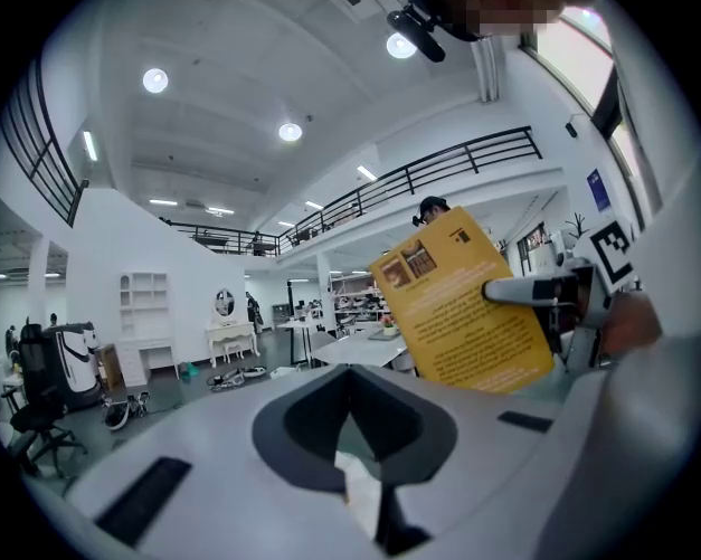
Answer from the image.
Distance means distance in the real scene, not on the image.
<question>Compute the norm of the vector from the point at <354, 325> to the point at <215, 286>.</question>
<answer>3.42 m</answer>
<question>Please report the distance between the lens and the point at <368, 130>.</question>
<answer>3.49 m</answer>
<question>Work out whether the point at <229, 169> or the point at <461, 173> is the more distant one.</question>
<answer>The point at <229, 169></answer>
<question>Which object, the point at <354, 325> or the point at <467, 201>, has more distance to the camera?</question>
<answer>The point at <354, 325></answer>
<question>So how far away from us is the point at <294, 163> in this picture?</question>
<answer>5.03 m</answer>
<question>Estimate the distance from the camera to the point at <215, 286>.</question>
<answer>3.10 m</answer>
